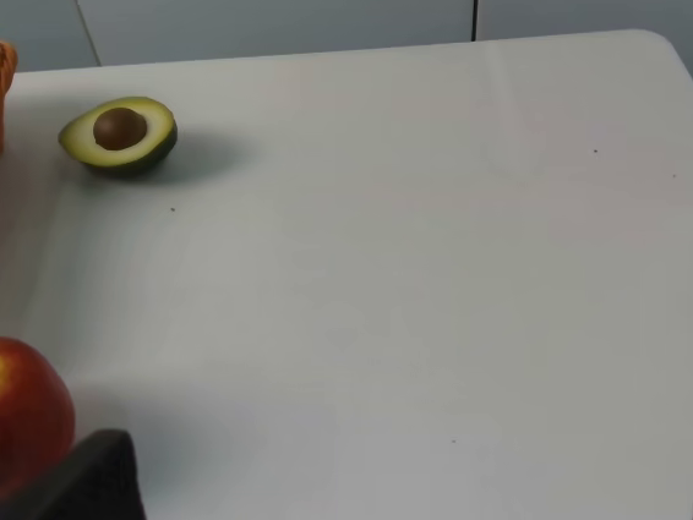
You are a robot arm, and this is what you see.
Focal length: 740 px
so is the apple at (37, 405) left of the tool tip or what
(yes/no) yes
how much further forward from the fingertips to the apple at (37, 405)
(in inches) Approx. 8.4 in.
